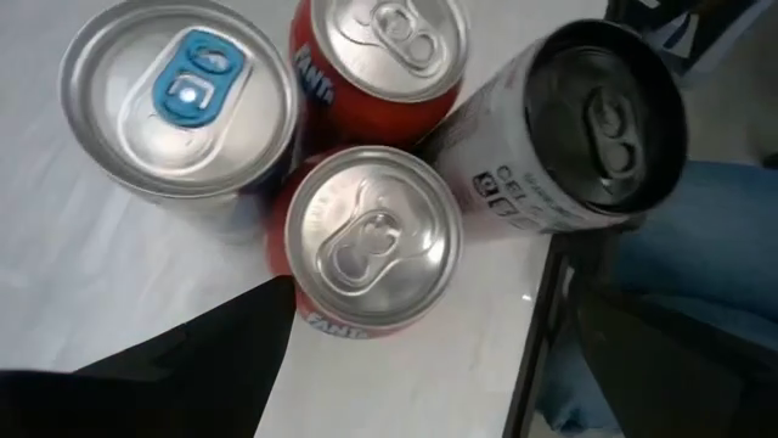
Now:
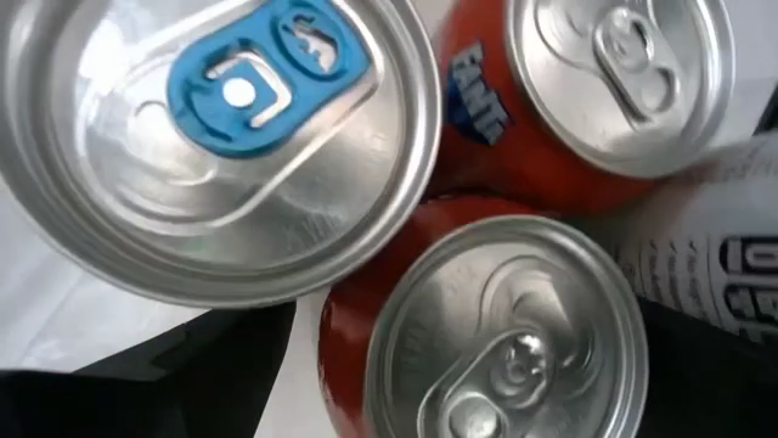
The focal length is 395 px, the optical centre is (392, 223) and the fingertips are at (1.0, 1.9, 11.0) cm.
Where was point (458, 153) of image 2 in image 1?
[317, 117]
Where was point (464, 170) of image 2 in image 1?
[328, 129]
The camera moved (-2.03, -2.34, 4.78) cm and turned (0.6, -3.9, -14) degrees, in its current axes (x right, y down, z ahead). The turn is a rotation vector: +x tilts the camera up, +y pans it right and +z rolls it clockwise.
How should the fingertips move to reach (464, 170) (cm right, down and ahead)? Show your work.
Match in image 1: (328, 129)
Lens distortion: small
Corrected for the turn = (328, 129) rotated by (-0.6, 3.9, 14) degrees = (379, 125)
Parallax in x = 379 - 464 = -85 px
Pixels from centre = 379 - 392 = -13 px
Depth = (focal length × move right - pixels from centre × move ahead) / parallax = (395 × (-2.03) - (-13) × 4.78) / (-85) = (-801.85 - (-62.14)) / (-85) = -739.71 / (-85) = 8.7 cm
Right of the camera = (x - centre x) × depth / focal length = (464 - 392) × 8.7 / 395 = 1.6 cm
Down from the camera = (y - centre y) × depth / focal length = (170 - 223) × 8.7 / 395 = -1.2 cm
From the fingertips = (right, down, depth) - fingertips = (1.6, -1.2, 8.7) - (1.0, 1.9, 11.0) = (0.6, -3.1, -2.3) cm
Between the fingers? no
